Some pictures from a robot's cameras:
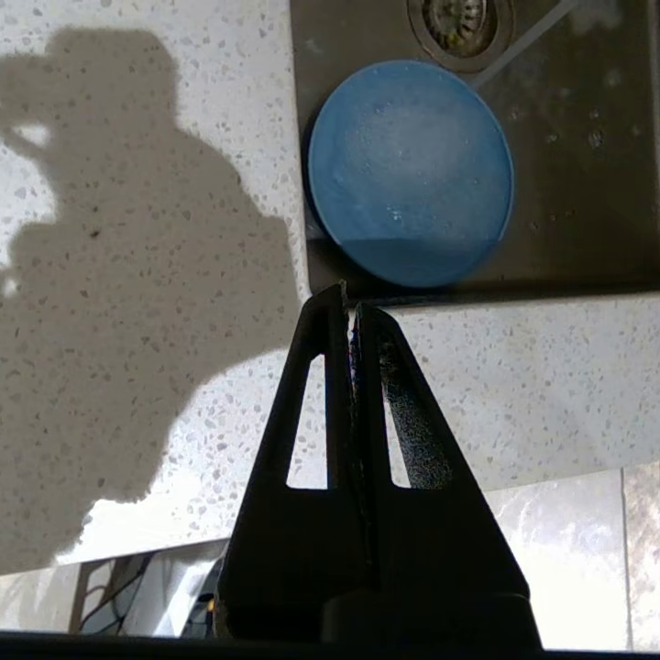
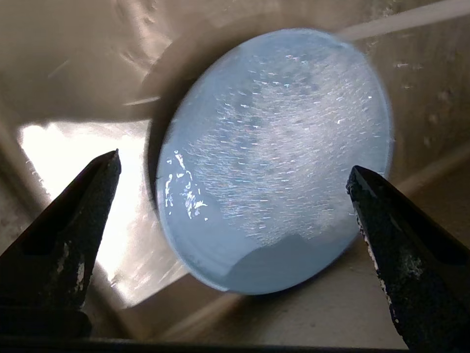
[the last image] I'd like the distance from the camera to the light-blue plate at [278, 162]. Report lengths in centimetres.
24.0 cm.
